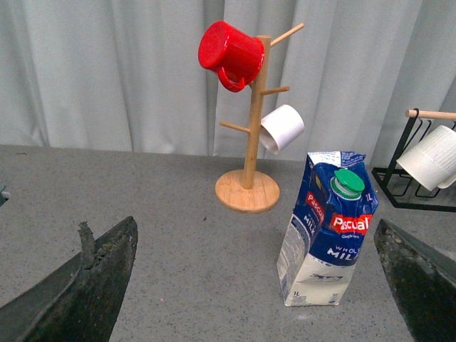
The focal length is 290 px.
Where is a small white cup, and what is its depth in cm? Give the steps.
Pixel: (281, 128)
Edges: (261, 143), (297, 112)
Apparent size = √((297 − 261)² + (143 − 112)²) = 48 px
Actual size ≈ 8.7 cm
Distance = focal length × actual size ÷ apparent size = 290 × 8.7 ÷ 48 = 52.6 cm
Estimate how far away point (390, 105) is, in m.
0.65
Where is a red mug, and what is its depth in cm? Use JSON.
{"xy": [231, 50], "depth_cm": 37.3}
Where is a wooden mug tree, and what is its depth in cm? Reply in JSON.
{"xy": [249, 179], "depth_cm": 56.2}
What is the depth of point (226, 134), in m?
0.67
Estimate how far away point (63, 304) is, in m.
0.06
